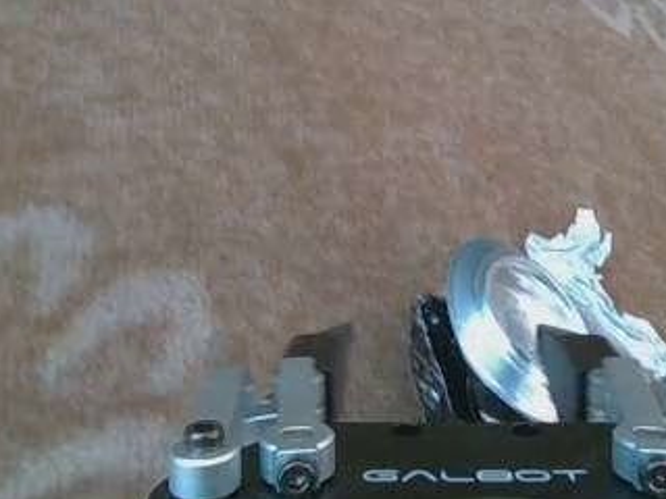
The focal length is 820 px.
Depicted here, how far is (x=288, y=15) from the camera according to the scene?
0.358 meters

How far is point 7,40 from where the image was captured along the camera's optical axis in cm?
28.7

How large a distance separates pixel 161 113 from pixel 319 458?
19.5cm

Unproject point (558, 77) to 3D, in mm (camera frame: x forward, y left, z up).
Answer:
(411, -118, 90)

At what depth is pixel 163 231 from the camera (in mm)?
261

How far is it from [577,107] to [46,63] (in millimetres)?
250

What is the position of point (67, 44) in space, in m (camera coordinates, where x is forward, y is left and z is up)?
(0.297, 0.095, 0.075)

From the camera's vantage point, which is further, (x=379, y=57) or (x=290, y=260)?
(x=379, y=57)

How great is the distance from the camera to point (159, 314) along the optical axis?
0.242 m

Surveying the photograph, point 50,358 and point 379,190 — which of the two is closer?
point 50,358

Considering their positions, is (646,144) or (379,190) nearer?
(379,190)

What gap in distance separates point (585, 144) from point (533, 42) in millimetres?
78

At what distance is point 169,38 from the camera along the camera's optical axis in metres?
0.319

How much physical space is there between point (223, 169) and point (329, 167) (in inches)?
1.65

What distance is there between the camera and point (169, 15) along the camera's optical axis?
32.7 cm

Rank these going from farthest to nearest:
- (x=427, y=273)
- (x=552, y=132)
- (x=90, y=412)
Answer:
1. (x=552, y=132)
2. (x=427, y=273)
3. (x=90, y=412)

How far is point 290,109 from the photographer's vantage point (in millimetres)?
319

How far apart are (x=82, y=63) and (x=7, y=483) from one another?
15.2cm

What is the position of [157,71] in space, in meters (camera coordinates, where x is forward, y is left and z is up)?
(0.305, 0.065, 0.067)

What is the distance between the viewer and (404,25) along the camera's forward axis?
38.8cm

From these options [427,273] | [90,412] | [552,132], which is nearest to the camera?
[90,412]

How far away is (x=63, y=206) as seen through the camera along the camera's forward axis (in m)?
0.253

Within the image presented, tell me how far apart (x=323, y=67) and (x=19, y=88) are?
0.123m
